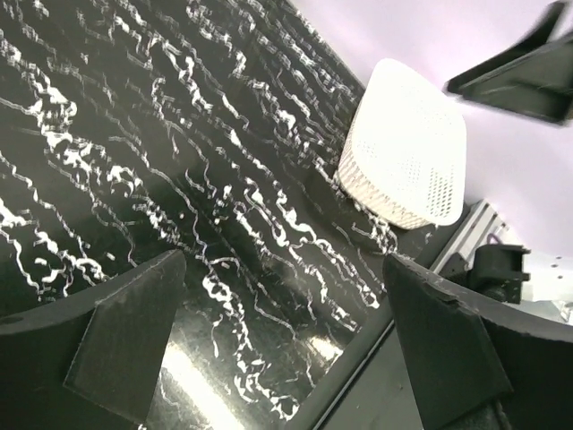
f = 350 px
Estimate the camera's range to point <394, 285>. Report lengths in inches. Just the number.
5.5

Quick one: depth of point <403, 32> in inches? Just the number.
29.7

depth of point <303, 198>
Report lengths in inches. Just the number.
22.9

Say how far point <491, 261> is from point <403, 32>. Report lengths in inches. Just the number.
20.7

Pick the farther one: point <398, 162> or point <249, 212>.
point <398, 162>

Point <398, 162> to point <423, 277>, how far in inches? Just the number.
25.6

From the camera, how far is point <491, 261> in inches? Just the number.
20.6

